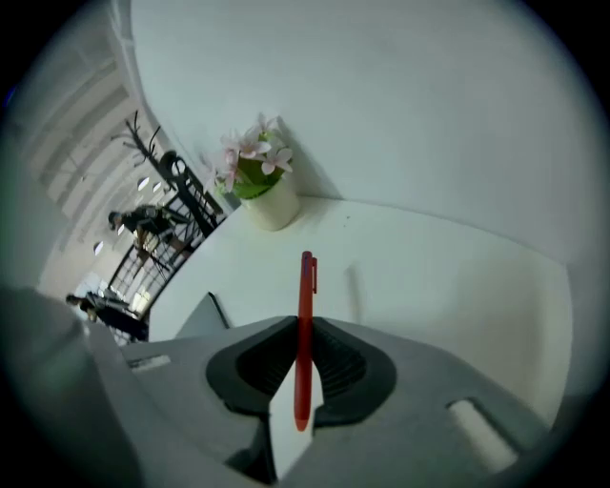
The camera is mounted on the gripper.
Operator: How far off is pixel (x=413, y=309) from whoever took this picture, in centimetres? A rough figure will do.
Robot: About 12 cm.
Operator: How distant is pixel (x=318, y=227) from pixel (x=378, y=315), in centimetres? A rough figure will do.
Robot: About 17 cm.
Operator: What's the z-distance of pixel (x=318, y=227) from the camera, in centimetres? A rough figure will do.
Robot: About 26 cm.
